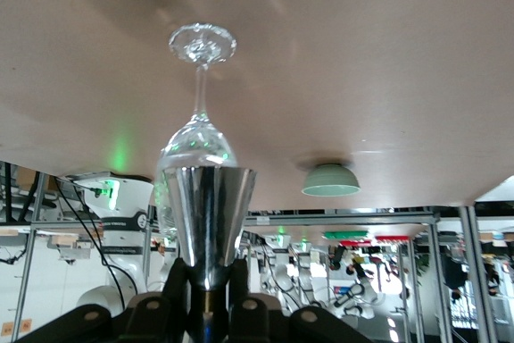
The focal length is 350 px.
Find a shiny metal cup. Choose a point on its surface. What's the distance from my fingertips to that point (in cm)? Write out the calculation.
Where the fingertips would meet: pixel (209, 291), depth ≈ 16.4 cm
Shiny metal cup: pixel (209, 197), depth ≈ 13.7 cm
Ahead = object depth - fingertip depth = 13.7 - 16.4 = -2.7 cm
Right of the fingertips ≈ 0.2 cm
Down from the fingertips ≈ -4.8 cm
Straight-line distance = √(ahead² + right² + down²) = √((-2.7)² + 0.2² + (-4.8)²) = 5.5 cm
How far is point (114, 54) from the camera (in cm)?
38.7
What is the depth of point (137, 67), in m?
0.411
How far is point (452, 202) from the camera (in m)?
1.264
